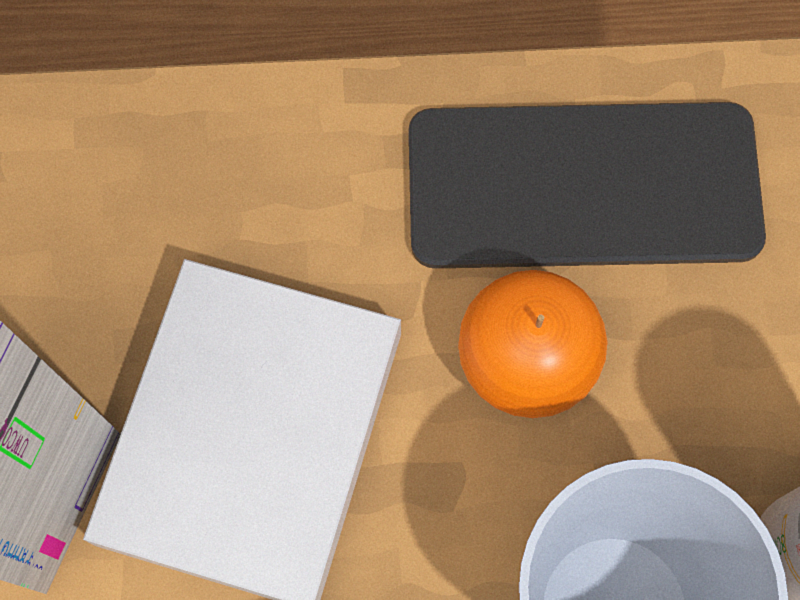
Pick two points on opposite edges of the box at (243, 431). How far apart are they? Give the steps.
Actual size ≈ 12.3 cm
Edge pixels: (199, 577), (287, 288)
Size in the image = √((287 − 199)² + (577 − 288)²) = 302 px
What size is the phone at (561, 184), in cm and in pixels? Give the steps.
Actual size ≈ 15.4 cm
Edge pixels: (410, 188), (759, 181)
Size in the image = √((759 − 410)² + (188 − 181)²) = 349 px
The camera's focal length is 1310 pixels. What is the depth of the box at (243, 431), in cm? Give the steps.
Depth = focal length × actual size ÷ size in the image = 1310 × 12.3 ÷ 302 = 53.4 cm
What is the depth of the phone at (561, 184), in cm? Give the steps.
Depth = focal length × actual size ÷ size in the image = 1310 × 15.4 ÷ 349 = 57.8 cm
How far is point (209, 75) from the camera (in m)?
0.606
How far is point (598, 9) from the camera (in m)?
1.518
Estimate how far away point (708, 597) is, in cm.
50.5
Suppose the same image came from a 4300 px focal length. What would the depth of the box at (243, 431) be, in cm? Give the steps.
Depth = focal length × actual size ÷ size in the image = 4300 × 12.3 ÷ 302 = 175.1 cm
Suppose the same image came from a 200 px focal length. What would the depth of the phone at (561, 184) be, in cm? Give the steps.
Depth = focal length × actual size ÷ size in the image = 200 × 15.4 ÷ 349 = 8.8 cm
